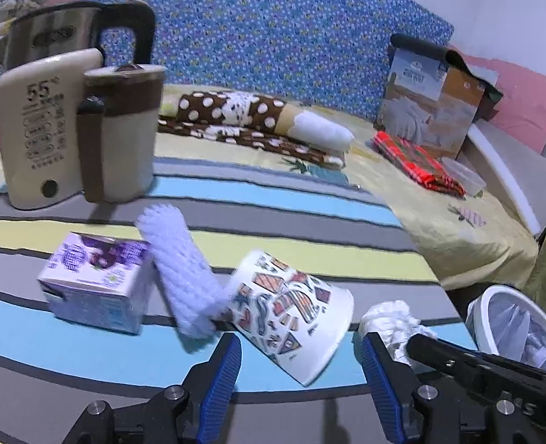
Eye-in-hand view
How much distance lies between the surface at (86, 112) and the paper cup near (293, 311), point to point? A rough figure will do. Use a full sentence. The 3D distance between the surface at (86, 112) and the paper cup near (293, 311) comes to 8 inches.
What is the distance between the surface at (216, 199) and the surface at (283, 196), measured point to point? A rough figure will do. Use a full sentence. Measured in 3D, the distance from the surface at (216, 199) to the surface at (283, 196) is 3 inches.
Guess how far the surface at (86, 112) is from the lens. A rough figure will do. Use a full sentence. The range from the camera to the surface at (86, 112) is 7 inches.
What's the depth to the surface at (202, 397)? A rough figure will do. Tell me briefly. The surface at (202, 397) sits 3 inches from the camera.
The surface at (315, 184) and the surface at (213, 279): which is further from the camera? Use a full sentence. Of the two, the surface at (315, 184) and the surface at (213, 279), the farther is the surface at (315, 184).
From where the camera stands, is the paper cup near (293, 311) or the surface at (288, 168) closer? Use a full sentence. Of the two, the paper cup near (293, 311) and the surface at (288, 168), the one nearest the camera is the paper cup near (293, 311).
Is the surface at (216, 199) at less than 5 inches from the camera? no
